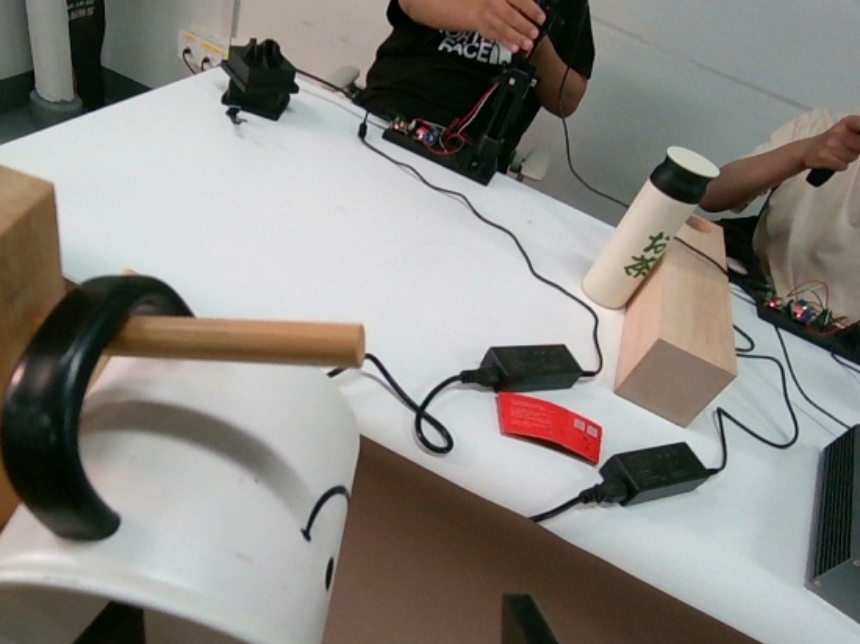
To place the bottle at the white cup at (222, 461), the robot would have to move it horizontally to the left in the image.
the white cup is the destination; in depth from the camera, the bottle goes closer
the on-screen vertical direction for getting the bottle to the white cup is down
